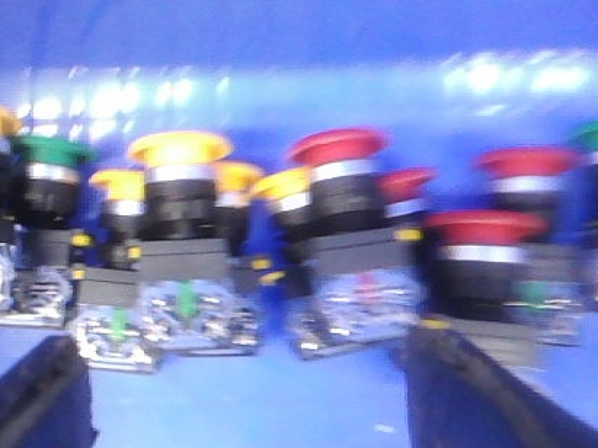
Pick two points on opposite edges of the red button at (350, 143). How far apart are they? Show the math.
True span ~ 3.6 cm
Endpoints: (290, 154), (386, 137)
Apparent span = sqrt((386 - 290)**2 + (154 - 137)**2) = 97 px
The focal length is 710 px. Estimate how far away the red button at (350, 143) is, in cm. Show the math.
Depth = focal length * true span / apparent span = 710 * 3.6 / 97 = 26.4 cm
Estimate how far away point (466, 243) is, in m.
0.253
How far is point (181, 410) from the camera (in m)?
0.297
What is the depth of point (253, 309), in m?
0.280
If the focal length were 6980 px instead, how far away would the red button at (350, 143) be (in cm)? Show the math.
Depth = focal length * true span / apparent span = 6980 * 3.6 / 97 = 259.1 cm
